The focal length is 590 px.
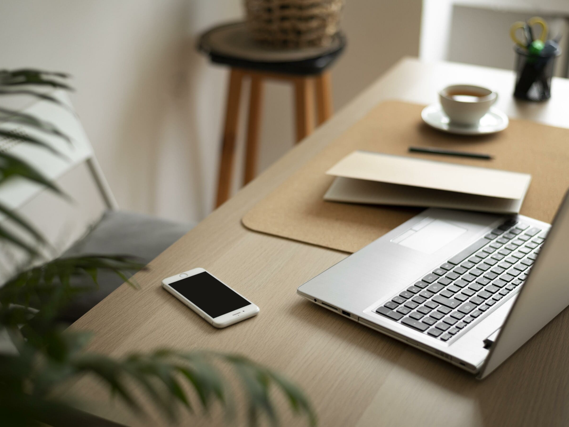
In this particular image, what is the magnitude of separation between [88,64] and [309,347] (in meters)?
1.24

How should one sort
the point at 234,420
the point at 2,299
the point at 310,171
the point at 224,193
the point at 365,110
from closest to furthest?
the point at 234,420 < the point at 2,299 < the point at 310,171 < the point at 365,110 < the point at 224,193

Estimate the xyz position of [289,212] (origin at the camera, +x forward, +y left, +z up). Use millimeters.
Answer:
(910, -8, 1)

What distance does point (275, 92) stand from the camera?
2520 millimetres

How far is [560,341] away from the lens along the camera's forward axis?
637mm

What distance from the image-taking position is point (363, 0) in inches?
88.9

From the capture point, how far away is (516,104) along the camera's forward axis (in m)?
1.29

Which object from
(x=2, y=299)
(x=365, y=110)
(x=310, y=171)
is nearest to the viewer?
(x=2, y=299)

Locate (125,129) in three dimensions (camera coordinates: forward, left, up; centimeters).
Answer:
(178, 48, 25)

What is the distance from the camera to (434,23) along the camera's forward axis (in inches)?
90.2

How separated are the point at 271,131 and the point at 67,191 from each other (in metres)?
1.16

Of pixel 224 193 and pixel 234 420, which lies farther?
pixel 224 193

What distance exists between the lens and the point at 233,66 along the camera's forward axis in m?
1.79

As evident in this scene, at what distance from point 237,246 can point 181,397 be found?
449 millimetres

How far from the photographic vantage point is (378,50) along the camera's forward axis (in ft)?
7.61

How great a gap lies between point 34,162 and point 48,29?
0.41 m

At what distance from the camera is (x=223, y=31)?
195 centimetres

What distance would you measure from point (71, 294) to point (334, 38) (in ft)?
5.15

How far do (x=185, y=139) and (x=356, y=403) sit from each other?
164 centimetres

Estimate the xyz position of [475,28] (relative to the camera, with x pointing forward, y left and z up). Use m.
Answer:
(2.37, -0.77, 0.75)

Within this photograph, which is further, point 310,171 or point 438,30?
point 438,30

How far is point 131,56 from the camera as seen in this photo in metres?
1.75

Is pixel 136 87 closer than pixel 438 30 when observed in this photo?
Yes
